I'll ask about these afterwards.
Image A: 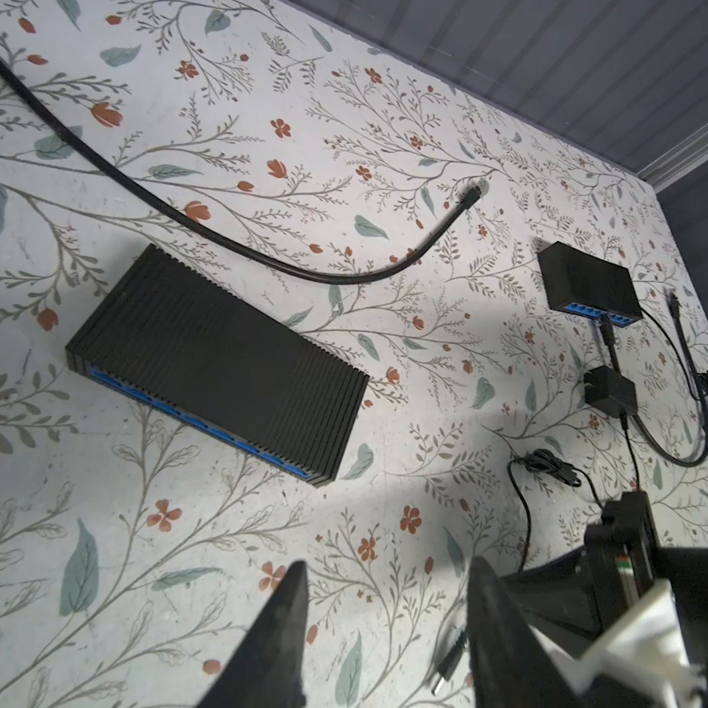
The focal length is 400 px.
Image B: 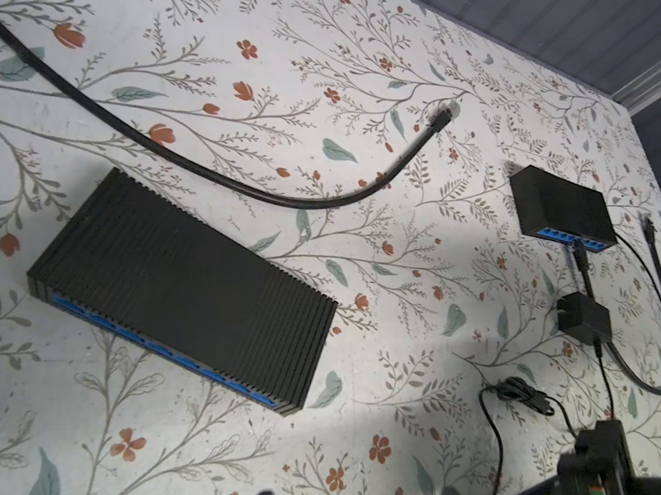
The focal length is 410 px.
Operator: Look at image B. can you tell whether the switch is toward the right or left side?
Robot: left
